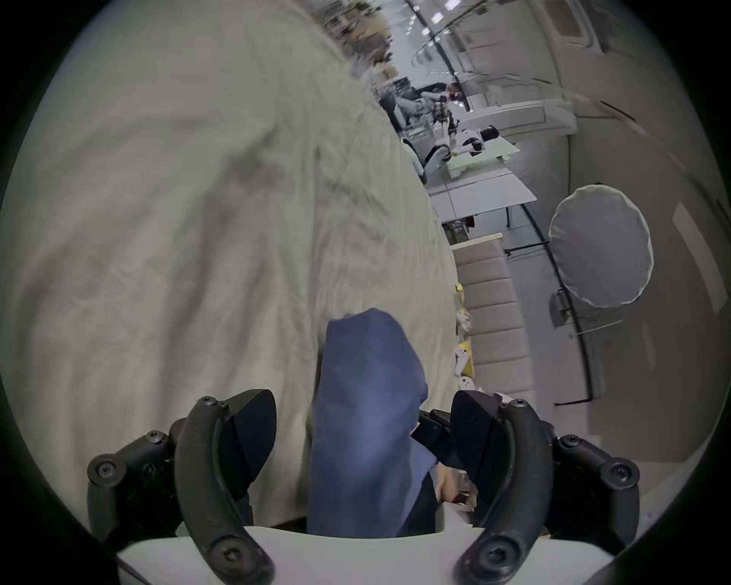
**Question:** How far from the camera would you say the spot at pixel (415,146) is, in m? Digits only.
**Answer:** 2.834

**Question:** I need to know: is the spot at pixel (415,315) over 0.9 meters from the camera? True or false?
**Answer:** False.

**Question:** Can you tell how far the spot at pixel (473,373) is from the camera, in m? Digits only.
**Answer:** 0.925

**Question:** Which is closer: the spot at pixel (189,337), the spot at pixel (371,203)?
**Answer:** spot at pixel (189,337)

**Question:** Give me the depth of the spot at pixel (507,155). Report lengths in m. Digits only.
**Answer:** 2.856

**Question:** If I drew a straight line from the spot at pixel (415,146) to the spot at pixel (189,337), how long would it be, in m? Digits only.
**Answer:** 3.701

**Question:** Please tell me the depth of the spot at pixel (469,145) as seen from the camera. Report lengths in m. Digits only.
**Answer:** 2.140

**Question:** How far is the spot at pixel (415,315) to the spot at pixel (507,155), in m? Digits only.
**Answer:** 4.286

